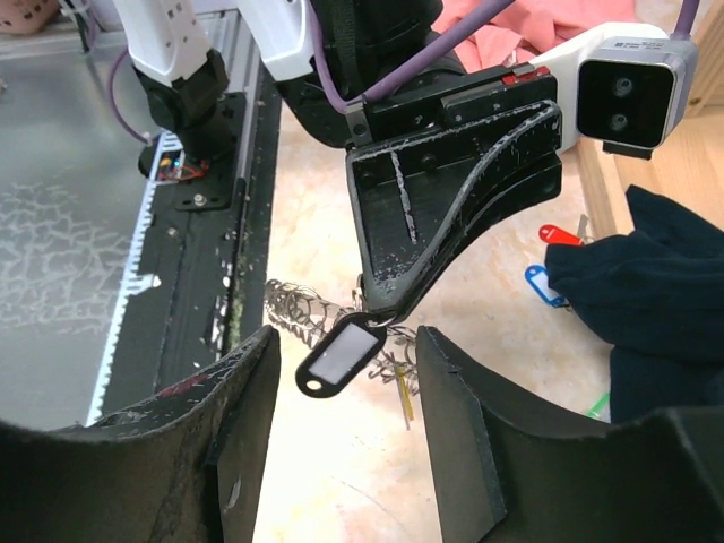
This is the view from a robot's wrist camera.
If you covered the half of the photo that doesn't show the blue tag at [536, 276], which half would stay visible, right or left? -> Right.
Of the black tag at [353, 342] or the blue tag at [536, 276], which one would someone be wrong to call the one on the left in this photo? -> The blue tag.
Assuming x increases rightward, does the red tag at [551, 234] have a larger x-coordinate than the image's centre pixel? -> Yes.
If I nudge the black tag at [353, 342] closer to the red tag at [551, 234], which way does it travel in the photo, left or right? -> Right.
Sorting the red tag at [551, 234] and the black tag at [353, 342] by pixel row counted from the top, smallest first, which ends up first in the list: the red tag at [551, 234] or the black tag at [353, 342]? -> The red tag.
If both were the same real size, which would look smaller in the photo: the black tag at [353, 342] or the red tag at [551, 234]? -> The red tag.
